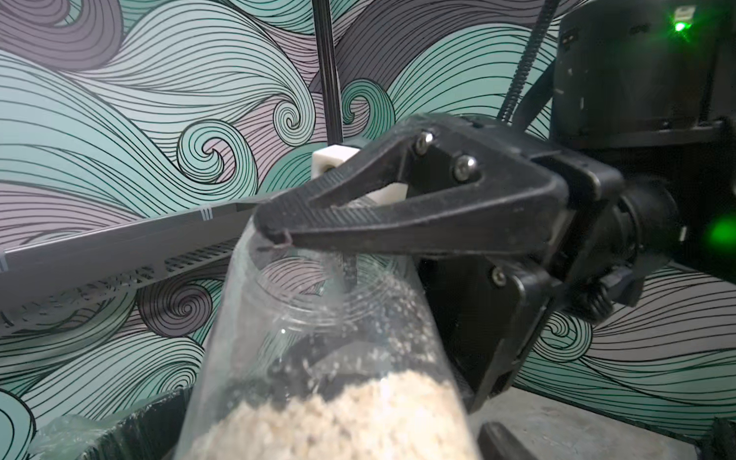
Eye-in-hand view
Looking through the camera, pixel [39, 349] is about 43.8 cm away.
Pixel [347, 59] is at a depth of 80.3 cm.
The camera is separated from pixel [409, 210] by 8.5 cm.
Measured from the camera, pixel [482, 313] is 12.1 cm away.
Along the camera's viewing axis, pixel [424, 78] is 71.0 cm out.
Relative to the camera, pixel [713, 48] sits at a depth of 13.9 cm.
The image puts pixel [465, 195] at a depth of 8.8 cm.
